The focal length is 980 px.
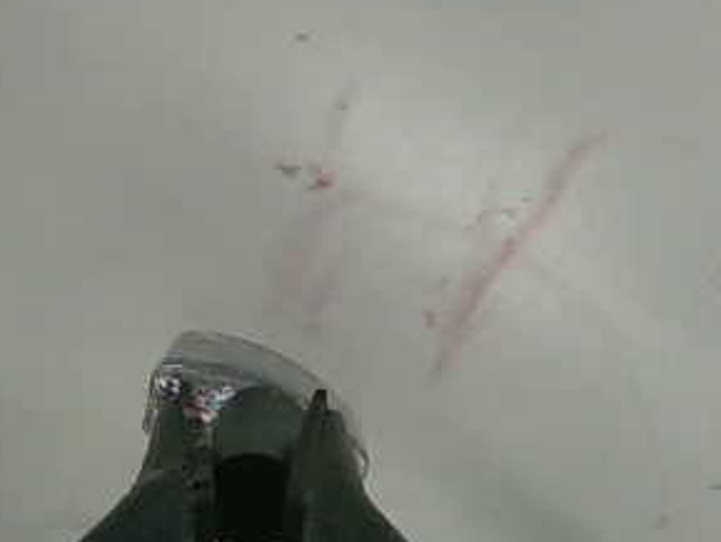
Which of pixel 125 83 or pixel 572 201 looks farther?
pixel 125 83

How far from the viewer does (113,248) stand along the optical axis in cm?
42.6

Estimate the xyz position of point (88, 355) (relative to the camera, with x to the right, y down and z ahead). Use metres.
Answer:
(-0.120, 0.037, 0.424)

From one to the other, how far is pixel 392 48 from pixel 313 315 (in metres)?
0.11

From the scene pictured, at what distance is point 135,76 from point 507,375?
20.8cm

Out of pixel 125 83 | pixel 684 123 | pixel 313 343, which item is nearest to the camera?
pixel 684 123

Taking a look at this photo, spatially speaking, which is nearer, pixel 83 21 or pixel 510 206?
pixel 510 206

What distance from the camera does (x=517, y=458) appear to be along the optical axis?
1.230ft

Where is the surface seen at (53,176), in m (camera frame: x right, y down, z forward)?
(-0.139, -0.043, 0.437)

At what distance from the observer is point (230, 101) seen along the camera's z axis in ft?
1.38

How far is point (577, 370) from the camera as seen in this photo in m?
0.37

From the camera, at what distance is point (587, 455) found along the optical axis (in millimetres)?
368

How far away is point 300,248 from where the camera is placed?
15.93 inches

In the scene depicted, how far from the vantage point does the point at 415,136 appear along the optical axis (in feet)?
1.30

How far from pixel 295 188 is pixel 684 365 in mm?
167

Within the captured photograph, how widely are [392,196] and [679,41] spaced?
0.402ft

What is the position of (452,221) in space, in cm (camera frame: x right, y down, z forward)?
(3.6, -2.0, 39.0)

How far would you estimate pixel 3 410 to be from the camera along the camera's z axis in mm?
432

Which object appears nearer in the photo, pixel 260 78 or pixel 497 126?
pixel 497 126

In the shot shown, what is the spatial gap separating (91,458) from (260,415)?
30.5cm

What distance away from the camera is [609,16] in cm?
38.2

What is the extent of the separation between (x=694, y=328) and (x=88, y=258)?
0.828 ft

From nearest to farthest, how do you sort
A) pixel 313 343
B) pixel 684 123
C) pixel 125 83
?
1. pixel 684 123
2. pixel 313 343
3. pixel 125 83
